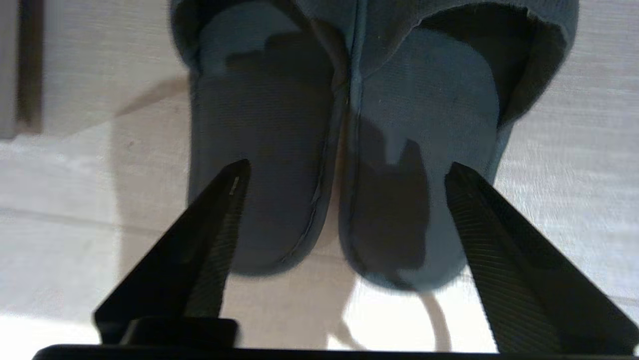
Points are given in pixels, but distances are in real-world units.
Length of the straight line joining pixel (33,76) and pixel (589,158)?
33.3 centimeters.

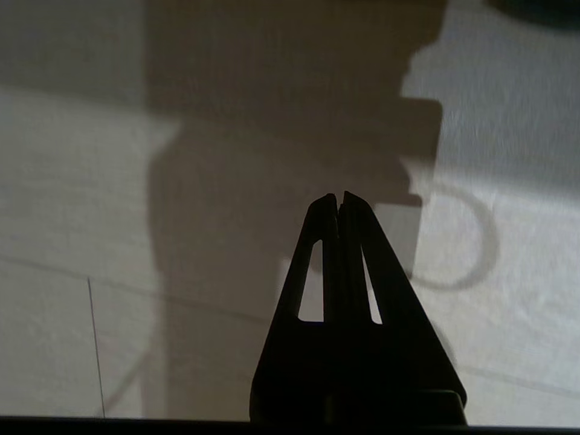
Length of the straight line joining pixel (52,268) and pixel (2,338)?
10.1 centimeters.

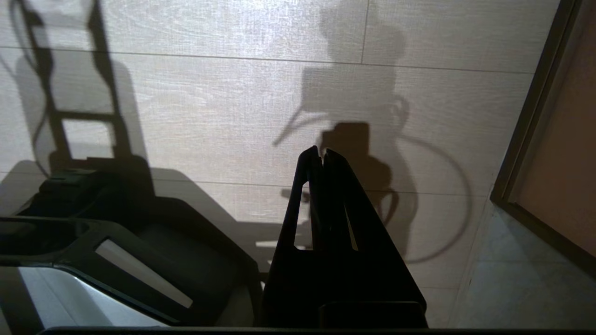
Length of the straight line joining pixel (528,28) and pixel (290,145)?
36.4 centimeters.

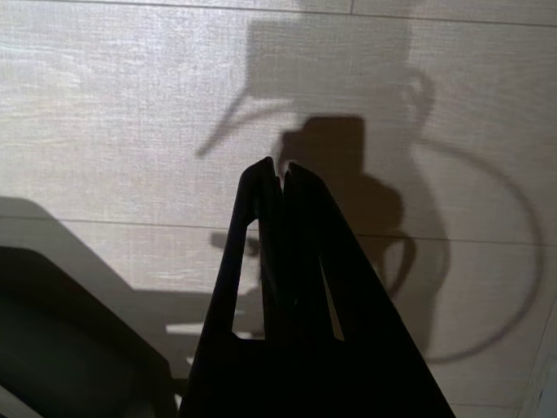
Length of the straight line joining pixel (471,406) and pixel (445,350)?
8.4 centimeters.

